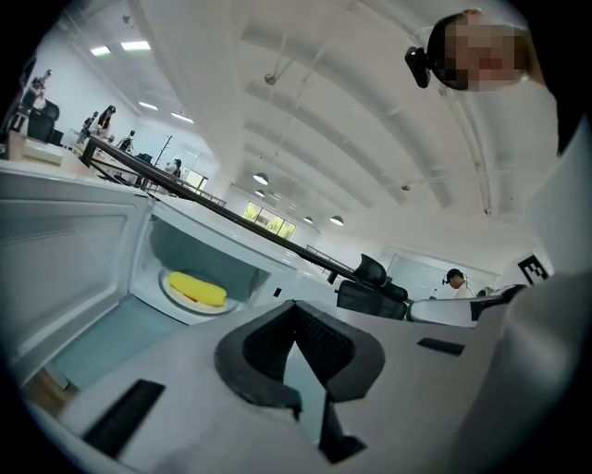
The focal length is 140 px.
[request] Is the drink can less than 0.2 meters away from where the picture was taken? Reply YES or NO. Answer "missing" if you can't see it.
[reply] missing
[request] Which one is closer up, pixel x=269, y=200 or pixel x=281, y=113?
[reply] Pixel x=281, y=113
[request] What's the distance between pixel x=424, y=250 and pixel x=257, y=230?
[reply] 6.13 meters
